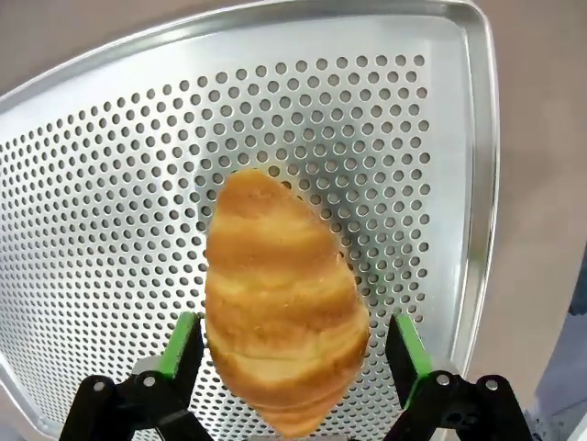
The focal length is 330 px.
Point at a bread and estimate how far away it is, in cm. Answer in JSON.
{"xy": [276, 275], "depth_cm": 11.4}
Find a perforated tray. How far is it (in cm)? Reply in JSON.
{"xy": [91, 184], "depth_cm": 14.4}
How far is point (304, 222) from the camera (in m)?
0.118
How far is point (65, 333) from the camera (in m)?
0.183
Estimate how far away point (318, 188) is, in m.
0.140
